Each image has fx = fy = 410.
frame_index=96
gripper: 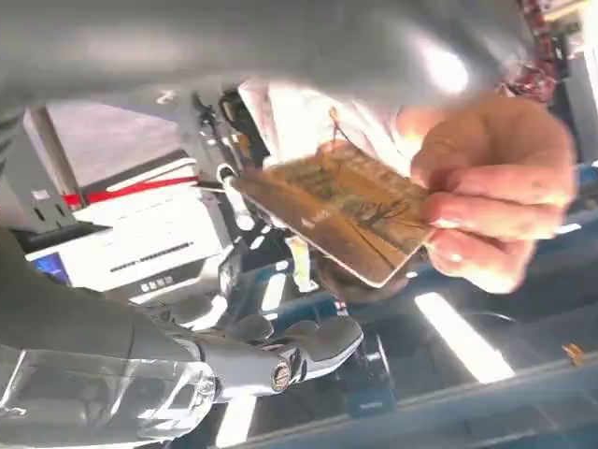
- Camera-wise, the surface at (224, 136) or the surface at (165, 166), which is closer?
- the surface at (224, 136)
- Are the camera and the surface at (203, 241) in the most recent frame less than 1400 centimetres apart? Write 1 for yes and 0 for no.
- 1
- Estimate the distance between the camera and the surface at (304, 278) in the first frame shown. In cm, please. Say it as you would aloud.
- two hundred eleven centimetres
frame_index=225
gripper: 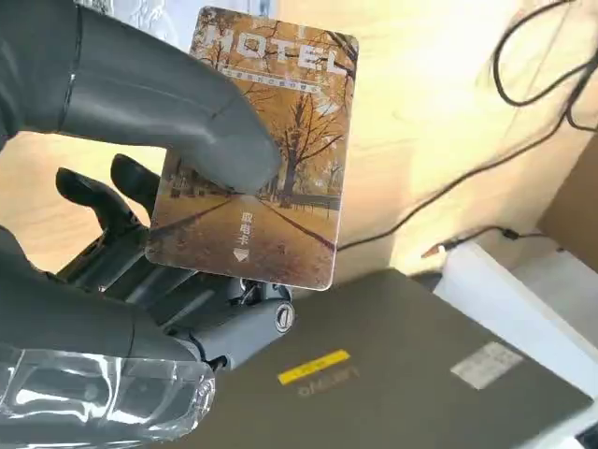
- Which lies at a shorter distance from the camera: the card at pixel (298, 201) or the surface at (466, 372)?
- the card at pixel (298, 201)
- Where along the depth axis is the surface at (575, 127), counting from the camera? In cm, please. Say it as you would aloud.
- fifty-three centimetres
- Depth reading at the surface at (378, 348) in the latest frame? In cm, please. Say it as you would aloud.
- forty-one centimetres
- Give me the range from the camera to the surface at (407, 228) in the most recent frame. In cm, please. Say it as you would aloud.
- fifty-two centimetres
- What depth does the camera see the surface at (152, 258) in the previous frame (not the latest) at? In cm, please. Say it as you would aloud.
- five hundred ninety-two centimetres
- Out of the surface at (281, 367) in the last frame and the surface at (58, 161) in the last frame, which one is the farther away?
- the surface at (281, 367) in the last frame
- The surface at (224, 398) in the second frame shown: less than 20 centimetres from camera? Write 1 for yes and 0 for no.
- 0
